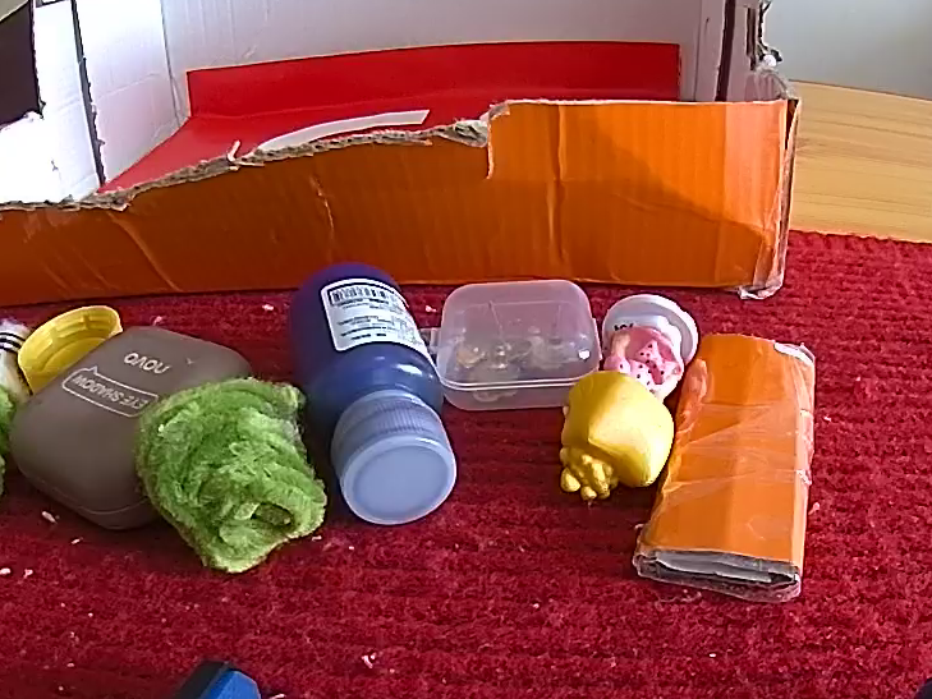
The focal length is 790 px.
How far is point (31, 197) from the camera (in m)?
0.248
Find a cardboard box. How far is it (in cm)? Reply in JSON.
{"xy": [430, 88], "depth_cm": 35.9}
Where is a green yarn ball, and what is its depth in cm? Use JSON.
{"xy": [223, 463], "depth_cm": 11.8}
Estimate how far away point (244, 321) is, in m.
0.199
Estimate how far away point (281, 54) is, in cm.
34.7
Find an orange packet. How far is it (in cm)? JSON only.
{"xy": [728, 520], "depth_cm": 13.2}
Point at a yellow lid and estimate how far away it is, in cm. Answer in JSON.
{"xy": [81, 330], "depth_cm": 17.8}
